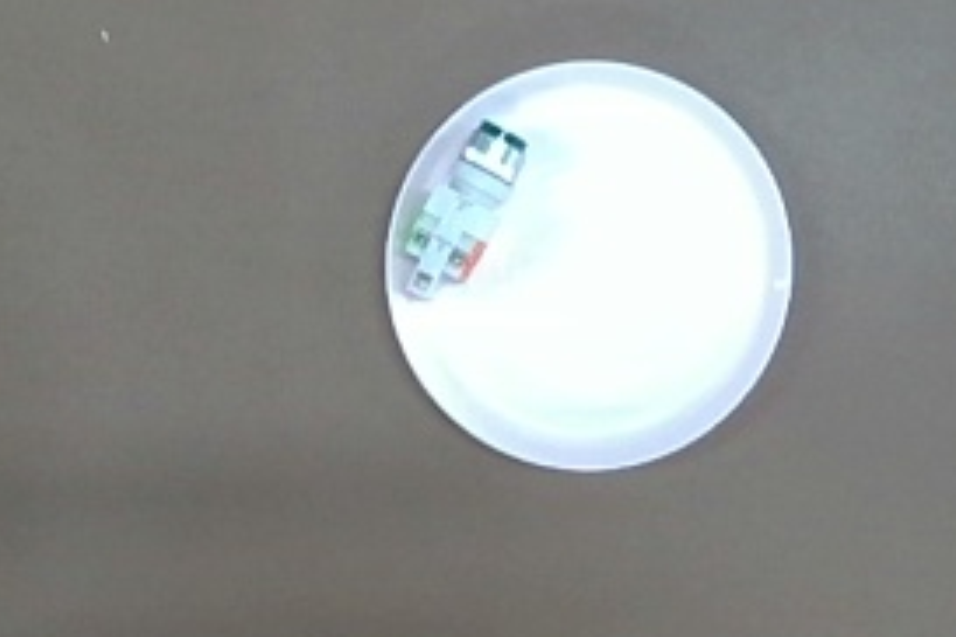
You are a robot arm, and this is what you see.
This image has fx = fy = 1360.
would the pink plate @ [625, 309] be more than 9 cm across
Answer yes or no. yes
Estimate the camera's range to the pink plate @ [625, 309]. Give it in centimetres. about 63.5 cm
